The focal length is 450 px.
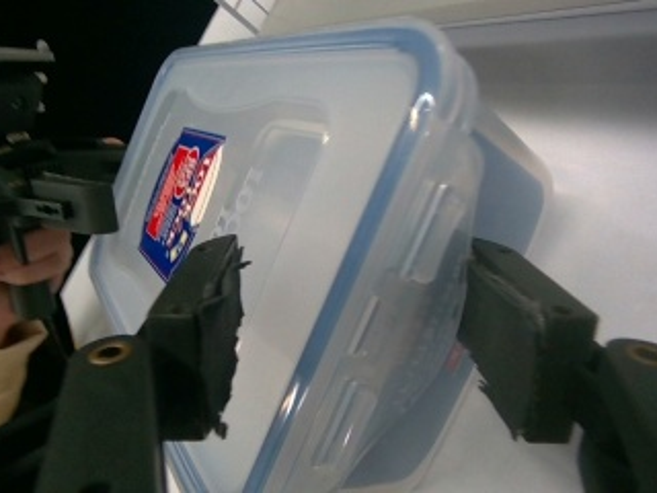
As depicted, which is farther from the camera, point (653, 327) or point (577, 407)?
point (653, 327)

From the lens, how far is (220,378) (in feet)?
0.25

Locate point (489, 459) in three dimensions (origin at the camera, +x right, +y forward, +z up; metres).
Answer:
(0.045, 0.126, -0.059)

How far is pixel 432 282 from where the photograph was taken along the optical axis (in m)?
0.08

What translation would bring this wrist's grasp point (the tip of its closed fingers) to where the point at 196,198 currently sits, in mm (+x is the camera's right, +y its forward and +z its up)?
(-52, 44, 24)

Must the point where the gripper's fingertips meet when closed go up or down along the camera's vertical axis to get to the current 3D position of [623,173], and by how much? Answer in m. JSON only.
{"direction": "up", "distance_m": 0.027}

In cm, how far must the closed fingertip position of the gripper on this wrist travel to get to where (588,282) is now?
6.7

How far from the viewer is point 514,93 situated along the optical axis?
16.2 centimetres

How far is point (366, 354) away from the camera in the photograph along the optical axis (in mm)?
91

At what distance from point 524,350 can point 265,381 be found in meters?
0.06

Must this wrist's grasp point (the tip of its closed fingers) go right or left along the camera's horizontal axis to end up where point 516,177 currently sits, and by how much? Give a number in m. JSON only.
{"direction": "right", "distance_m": 0.041}

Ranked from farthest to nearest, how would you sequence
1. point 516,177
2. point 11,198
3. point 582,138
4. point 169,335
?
point 11,198 → point 582,138 → point 516,177 → point 169,335

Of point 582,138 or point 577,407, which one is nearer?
point 577,407

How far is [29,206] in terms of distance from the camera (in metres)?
0.20

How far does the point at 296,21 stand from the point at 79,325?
1.066 feet

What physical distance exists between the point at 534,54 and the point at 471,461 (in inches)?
5.44

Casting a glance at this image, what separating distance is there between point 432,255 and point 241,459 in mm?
61

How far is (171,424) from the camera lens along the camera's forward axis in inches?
2.78

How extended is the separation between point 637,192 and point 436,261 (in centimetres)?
7.5

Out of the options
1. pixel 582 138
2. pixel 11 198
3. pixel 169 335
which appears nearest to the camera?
pixel 169 335

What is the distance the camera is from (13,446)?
0.06 metres

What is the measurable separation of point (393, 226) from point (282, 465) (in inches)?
2.11

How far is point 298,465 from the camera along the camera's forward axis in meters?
0.09

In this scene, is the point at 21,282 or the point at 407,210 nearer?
the point at 407,210

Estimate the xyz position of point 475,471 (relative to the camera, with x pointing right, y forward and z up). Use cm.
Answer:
(4.1, 12.7, -6.3)

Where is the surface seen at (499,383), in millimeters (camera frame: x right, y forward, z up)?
(29, 78, -24)

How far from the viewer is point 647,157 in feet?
0.41
